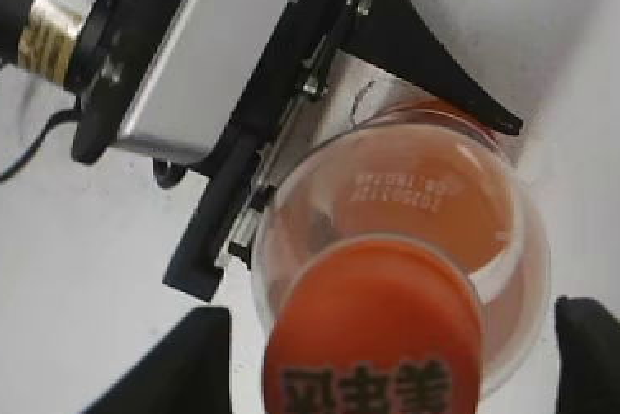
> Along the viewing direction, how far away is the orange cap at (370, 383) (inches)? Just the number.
4.0
